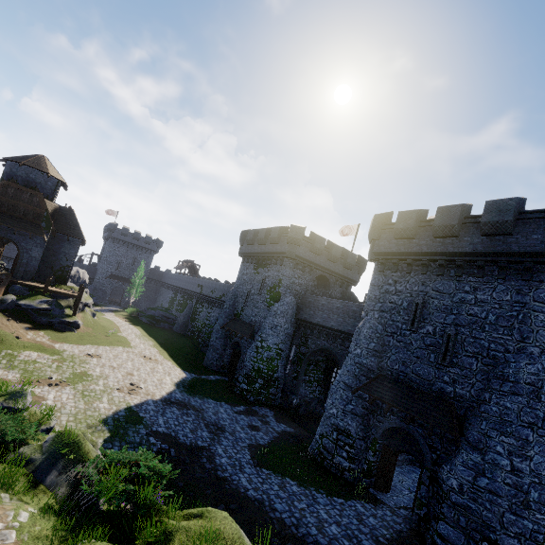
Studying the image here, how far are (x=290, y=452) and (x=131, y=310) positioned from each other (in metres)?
46.9

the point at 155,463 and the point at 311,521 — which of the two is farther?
the point at 311,521

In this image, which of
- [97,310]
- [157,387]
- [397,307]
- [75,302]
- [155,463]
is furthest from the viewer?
[97,310]

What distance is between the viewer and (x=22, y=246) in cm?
3068

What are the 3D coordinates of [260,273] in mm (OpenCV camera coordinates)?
(-1321, 261, 33513)

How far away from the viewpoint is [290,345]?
101ft

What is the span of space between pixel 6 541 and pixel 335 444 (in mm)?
16549

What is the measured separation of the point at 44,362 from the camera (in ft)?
69.9

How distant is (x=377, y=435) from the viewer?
57.6 ft

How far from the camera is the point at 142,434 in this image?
1540cm

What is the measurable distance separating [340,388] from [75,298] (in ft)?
102

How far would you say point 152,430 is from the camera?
16093mm

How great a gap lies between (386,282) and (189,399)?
16.9 meters

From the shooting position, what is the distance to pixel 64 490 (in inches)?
327

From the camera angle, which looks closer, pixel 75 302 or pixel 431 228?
pixel 431 228

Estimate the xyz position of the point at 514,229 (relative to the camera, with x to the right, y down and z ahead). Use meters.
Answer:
(11.86, -2.06, 15.00)

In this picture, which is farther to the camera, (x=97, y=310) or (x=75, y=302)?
(x=97, y=310)

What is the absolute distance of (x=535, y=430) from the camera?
40.4ft

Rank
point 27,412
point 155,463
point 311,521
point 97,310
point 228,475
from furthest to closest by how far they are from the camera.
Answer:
point 97,310 > point 228,475 > point 311,521 > point 27,412 > point 155,463

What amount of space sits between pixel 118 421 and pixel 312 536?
1111 centimetres

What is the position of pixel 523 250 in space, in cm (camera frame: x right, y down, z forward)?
(1189, -101, 1443)

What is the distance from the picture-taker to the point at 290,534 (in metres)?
11.8

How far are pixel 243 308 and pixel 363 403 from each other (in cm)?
1837
